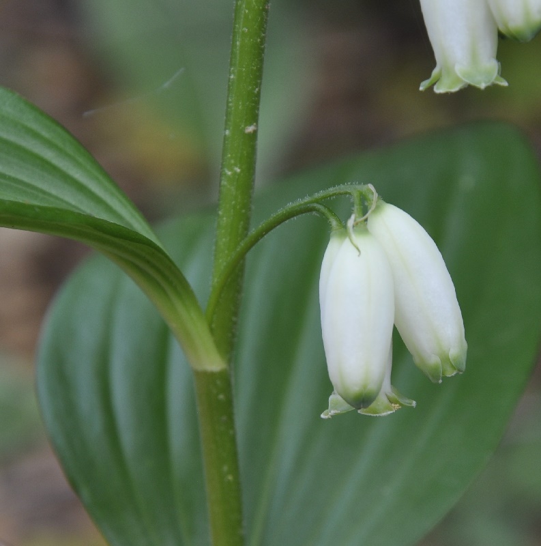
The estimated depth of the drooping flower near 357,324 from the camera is 4.3 inches.
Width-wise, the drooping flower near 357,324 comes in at 0.3 inches.
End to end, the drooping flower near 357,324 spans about 0.8 inches.
